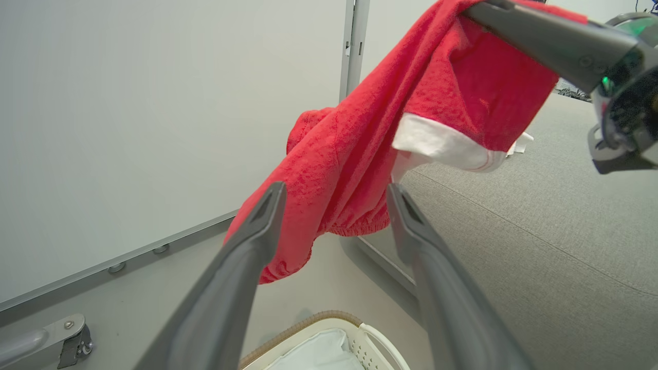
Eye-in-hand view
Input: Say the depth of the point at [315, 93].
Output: 0.706 metres
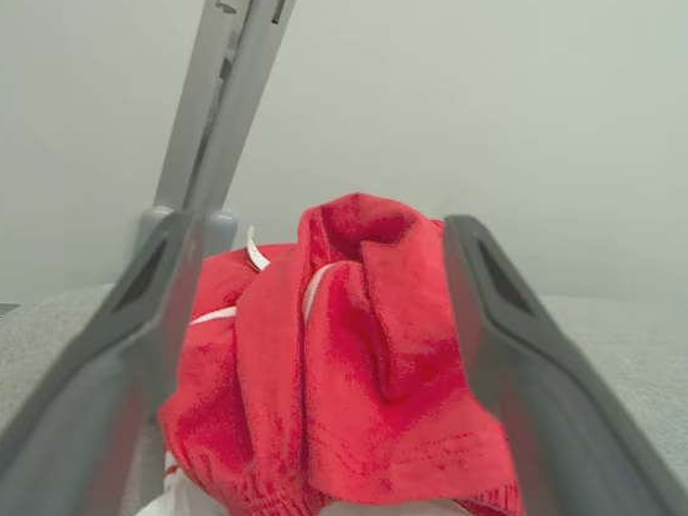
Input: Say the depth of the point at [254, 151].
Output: 0.660 metres
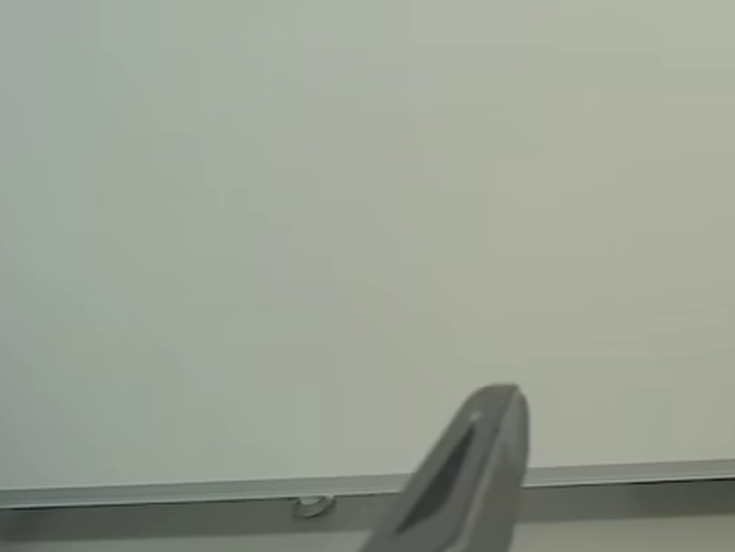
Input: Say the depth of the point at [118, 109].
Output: 0.711 metres
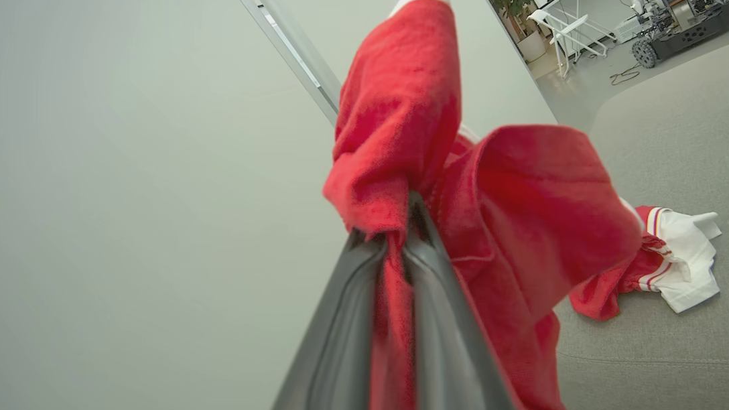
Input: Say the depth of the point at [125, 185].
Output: 0.453 metres
